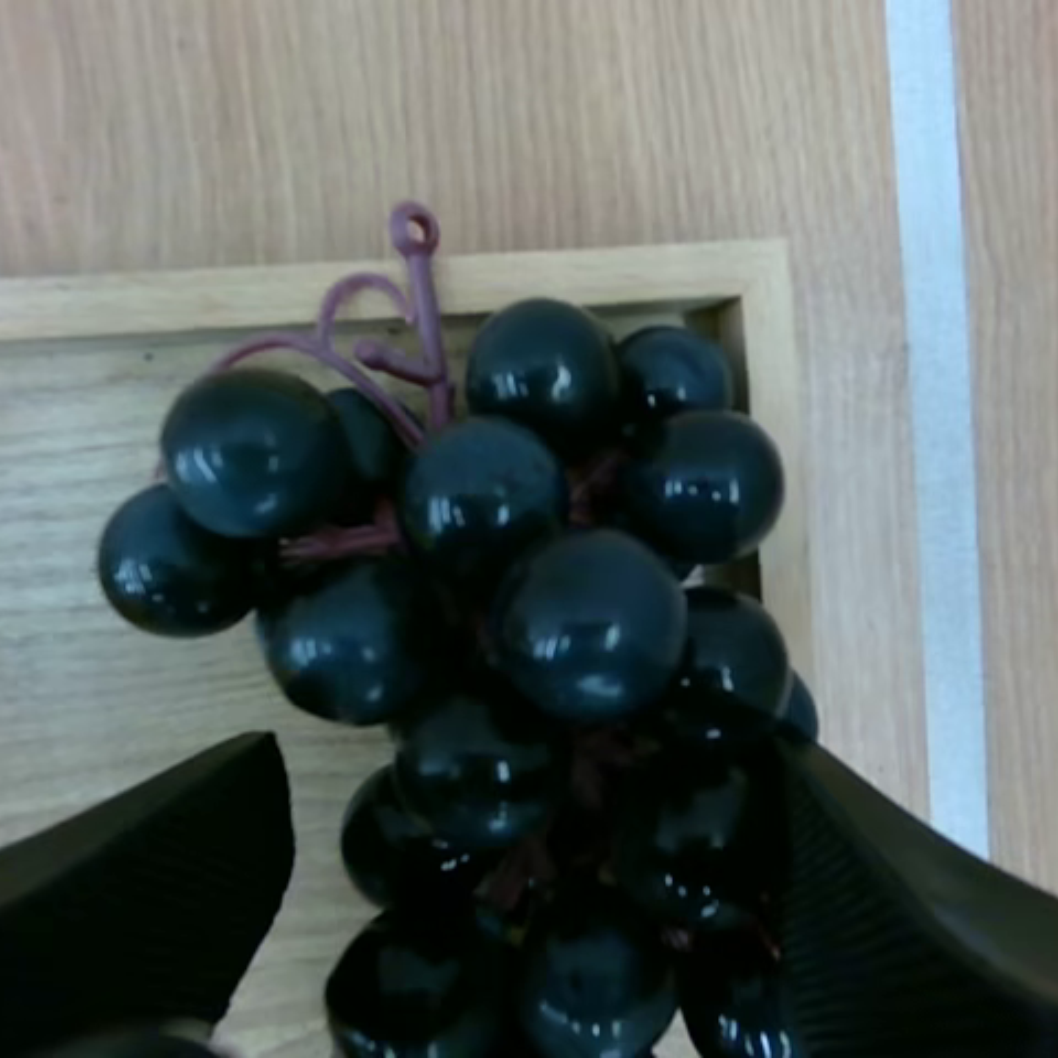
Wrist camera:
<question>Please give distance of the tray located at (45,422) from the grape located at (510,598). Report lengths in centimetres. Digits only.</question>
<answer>9.0</answer>
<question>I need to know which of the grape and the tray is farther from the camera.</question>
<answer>tray</answer>
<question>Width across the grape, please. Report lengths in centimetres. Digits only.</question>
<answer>2.1</answer>
